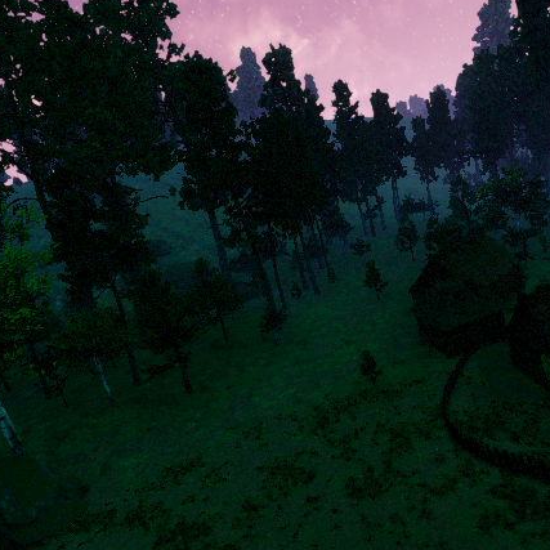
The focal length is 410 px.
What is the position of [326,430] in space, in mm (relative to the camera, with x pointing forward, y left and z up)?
(33123, -4326, -12474)

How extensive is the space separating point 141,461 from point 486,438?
2772cm

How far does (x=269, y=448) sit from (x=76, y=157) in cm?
4590

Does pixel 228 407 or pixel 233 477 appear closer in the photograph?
pixel 233 477

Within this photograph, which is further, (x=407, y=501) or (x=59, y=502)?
(x=59, y=502)

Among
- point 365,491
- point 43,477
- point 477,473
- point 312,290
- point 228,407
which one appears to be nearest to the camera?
point 477,473

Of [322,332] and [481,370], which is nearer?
[481,370]

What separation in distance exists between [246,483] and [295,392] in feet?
39.1

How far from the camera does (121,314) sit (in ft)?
152

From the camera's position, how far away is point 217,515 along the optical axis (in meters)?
27.6

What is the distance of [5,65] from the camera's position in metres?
54.0

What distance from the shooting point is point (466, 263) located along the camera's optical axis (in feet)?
156

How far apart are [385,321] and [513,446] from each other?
83.7 feet

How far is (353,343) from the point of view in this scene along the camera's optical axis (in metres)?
47.7

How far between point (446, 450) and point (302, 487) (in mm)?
9829

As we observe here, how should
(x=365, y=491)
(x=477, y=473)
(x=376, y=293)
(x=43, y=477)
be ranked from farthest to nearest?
(x=376, y=293) → (x=43, y=477) → (x=365, y=491) → (x=477, y=473)

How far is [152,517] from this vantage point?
29.2 meters

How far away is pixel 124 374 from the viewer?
5282 cm

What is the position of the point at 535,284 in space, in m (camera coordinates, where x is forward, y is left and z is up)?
(50.25, -33.84, -1.23)

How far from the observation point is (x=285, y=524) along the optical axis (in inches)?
986

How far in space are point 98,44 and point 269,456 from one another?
56583mm

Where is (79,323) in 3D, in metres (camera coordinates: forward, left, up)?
(44.88, 19.80, -5.02)

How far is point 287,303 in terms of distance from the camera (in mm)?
67841
